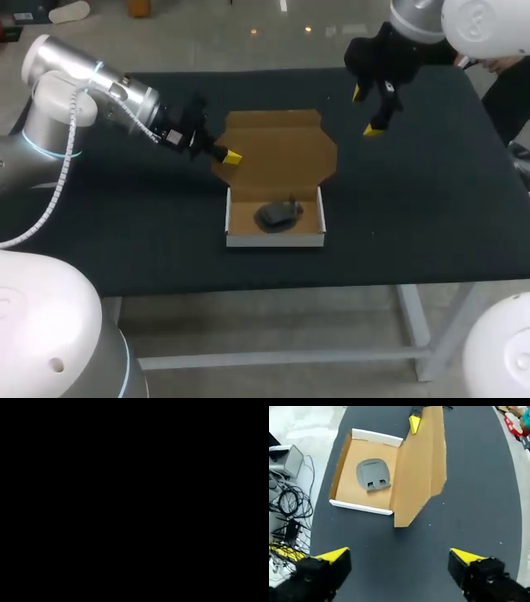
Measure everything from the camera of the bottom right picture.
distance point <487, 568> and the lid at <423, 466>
Roughly 17.4 cm.
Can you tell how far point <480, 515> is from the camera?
Roughly 37.1 cm.
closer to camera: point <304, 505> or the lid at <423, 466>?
The lid at <423, 466>.
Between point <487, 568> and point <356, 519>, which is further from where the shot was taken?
Point <356, 519>.
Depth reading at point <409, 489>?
Roughly 25.3 cm.
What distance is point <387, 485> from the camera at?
Roughly 34.1 cm.
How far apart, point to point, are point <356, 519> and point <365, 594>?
Roughly 19.6 cm.
